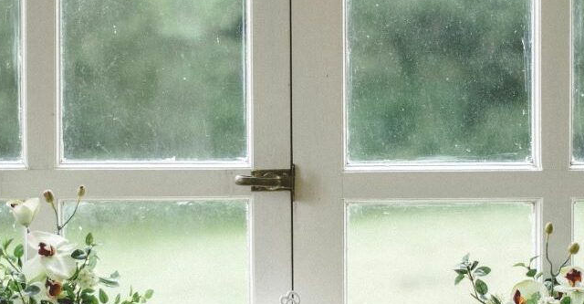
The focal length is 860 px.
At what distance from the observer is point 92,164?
5.05ft

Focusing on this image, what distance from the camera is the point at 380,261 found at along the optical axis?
154cm

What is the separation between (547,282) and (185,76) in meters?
0.72

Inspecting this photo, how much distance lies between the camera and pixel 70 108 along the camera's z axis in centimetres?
156

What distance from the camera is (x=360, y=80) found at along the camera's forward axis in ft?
5.10

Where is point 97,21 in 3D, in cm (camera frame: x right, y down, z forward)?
(-35, -24, 156)

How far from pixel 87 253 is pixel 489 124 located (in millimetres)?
744

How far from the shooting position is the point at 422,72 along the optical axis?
1.56 metres

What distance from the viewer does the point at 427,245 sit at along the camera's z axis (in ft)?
5.07

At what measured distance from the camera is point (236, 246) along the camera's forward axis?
1.55 metres

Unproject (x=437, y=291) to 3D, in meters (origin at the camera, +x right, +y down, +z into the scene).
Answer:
(0.26, 0.25, 1.55)

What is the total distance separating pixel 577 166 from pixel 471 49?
28cm

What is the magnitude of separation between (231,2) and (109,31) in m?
0.23

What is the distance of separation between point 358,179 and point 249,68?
28 centimetres

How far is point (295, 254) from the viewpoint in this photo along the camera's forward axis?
1520 mm

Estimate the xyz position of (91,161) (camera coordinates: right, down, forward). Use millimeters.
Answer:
(-362, 17, 1550)

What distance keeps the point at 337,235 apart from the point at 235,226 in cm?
18

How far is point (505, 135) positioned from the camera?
1555 millimetres
